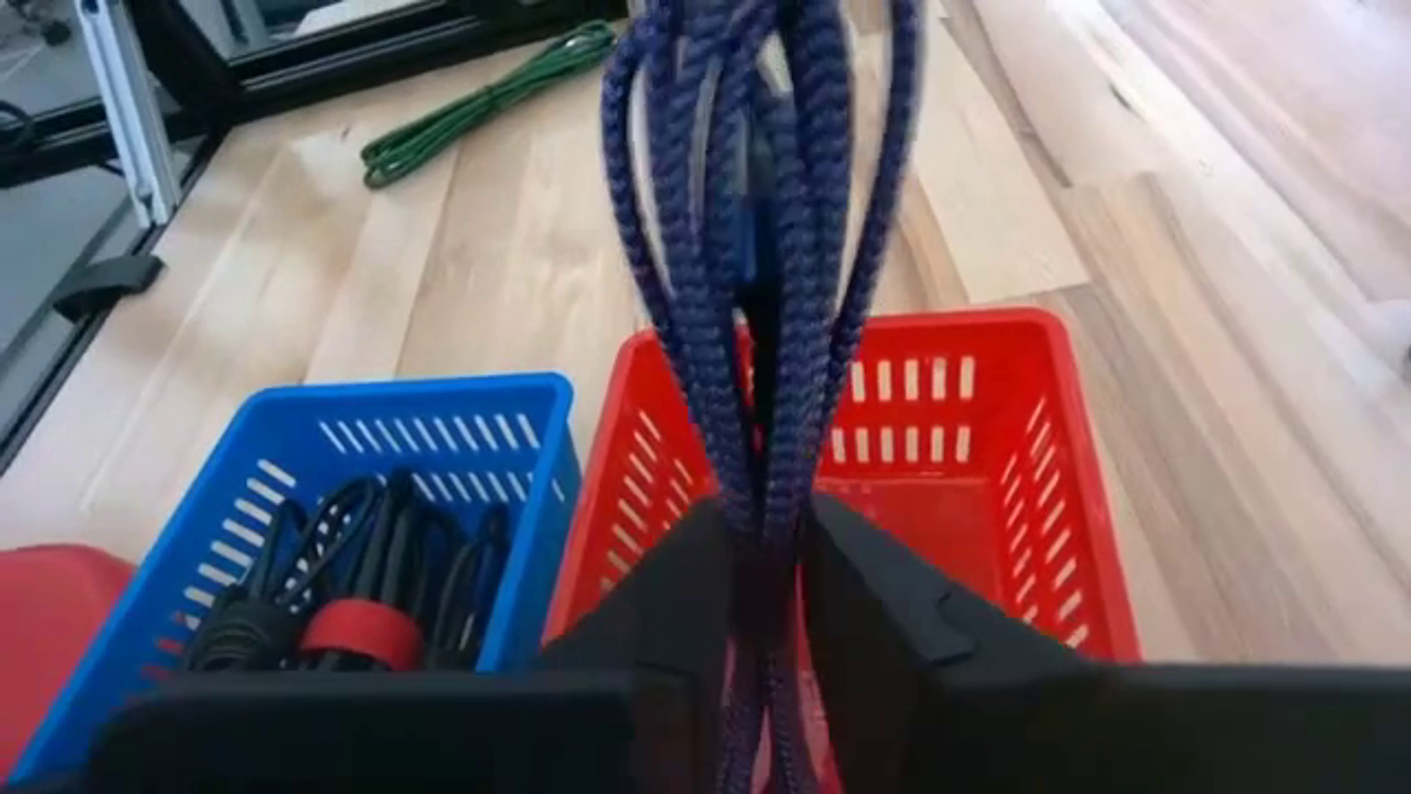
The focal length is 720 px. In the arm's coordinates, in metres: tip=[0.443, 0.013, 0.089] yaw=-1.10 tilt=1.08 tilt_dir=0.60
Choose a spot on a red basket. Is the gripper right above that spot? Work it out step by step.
Red basket: pixel (971, 444)
Going straight down, the gripper lands at: (768, 522)
Offset right in the image ≈ 0.050 m
Offset up in the image ≈ 0.064 m
Image right, in the arm's axes = (cos(yaw), sin(yaw)) = (cos(-1.10), sin(-1.10)) = (0.454, -0.891)
Image up, in the arm's axes = (-sin(yaw), cos(yaw)) = (0.891, 0.454)
Move = offset right × image right + offset up × image up = 0.050 × (0.454, -0.891) + 0.064 × (0.891, 0.454) = (0.080, -0.015) m
New position = tip + move = (0.443, 0.013) + (0.080, -0.015) = (0.523, -0.002) m
Distance to move = √(0.080² + (-0.015)²) = 0.081 m
Lined up (within 0.02 m)? 0.081 ≥ 0.02, so no
